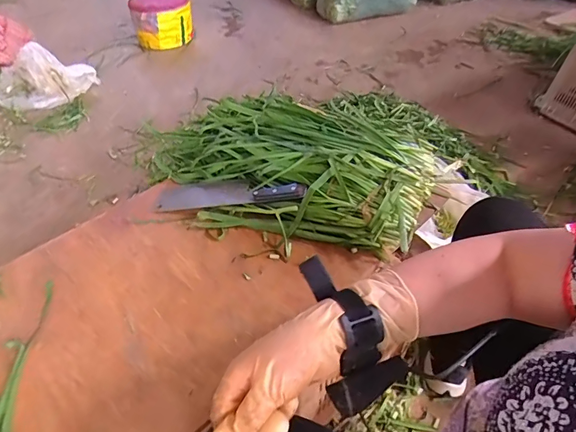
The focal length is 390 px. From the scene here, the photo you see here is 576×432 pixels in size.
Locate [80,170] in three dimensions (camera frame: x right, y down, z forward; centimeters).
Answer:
(-77.9, -17.0, 144.5)

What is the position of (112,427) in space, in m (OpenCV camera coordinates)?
(-0.198, 0.238, 0.434)

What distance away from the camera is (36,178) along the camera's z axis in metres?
1.42

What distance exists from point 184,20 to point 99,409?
2.53m

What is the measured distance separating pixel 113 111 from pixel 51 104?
29.0 cm

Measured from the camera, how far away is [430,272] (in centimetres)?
35.4

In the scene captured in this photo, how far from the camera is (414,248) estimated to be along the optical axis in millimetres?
650

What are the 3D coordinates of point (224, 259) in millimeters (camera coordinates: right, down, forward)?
(-100, 68, 607)

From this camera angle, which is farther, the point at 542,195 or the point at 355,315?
the point at 542,195

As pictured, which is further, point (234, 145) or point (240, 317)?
point (234, 145)

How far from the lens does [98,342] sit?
50.8 centimetres

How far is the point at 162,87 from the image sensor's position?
6.847ft

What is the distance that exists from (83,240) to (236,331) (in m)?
0.32

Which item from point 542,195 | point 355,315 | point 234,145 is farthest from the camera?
point 542,195

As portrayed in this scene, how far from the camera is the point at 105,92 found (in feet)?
6.29

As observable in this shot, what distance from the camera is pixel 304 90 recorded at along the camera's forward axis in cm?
224.4

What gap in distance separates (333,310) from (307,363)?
0.05m

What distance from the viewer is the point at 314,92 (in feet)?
7.28

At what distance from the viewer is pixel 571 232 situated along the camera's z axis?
11.60 inches

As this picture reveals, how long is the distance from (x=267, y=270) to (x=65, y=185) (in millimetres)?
1118

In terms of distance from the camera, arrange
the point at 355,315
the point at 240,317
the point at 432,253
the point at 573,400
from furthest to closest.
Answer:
1. the point at 240,317
2. the point at 432,253
3. the point at 355,315
4. the point at 573,400

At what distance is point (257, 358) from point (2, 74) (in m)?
2.19

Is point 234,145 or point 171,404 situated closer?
point 171,404
